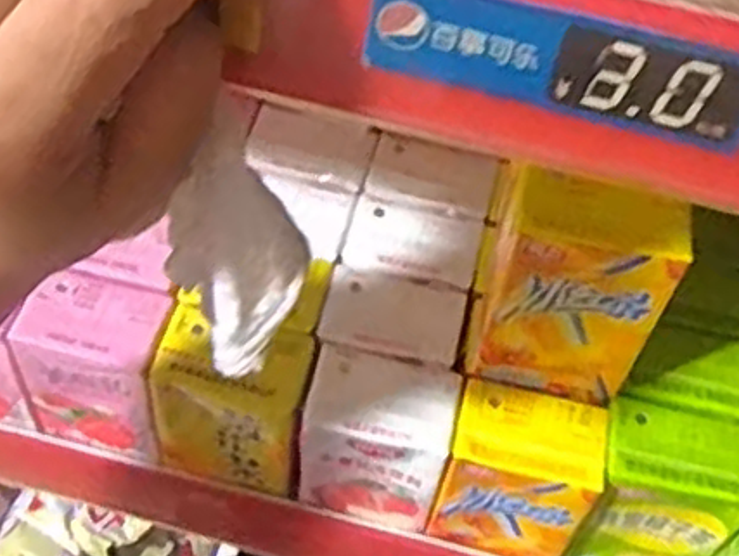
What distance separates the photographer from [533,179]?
1.216ft

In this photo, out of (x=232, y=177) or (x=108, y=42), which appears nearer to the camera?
(x=108, y=42)

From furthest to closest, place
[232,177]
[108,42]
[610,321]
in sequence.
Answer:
[610,321] > [232,177] > [108,42]

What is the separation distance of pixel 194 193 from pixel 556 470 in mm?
242

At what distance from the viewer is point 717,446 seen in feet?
1.417

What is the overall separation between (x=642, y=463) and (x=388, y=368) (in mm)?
115

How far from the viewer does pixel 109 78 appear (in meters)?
0.183

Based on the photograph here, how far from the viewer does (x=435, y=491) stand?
455 mm

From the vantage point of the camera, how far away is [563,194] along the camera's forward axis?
0.369 metres

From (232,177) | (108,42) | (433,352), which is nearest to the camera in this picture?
(108,42)

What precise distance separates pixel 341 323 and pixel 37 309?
136mm

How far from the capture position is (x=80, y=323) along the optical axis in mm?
441

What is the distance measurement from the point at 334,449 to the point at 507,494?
79mm

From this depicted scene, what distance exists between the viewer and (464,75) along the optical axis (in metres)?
0.211

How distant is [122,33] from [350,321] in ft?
0.948

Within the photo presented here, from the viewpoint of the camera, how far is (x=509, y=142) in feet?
0.721

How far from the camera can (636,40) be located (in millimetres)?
196

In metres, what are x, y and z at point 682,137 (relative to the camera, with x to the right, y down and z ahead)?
(0.065, -0.029, 0.208)

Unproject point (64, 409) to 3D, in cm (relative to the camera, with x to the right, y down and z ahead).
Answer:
(-14.8, 6.4, 48.8)

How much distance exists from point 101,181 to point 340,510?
1.029 ft

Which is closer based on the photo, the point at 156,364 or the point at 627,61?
the point at 627,61

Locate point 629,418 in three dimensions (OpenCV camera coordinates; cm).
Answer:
(11.2, 6.1, 43.7)

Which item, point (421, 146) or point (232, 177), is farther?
point (421, 146)
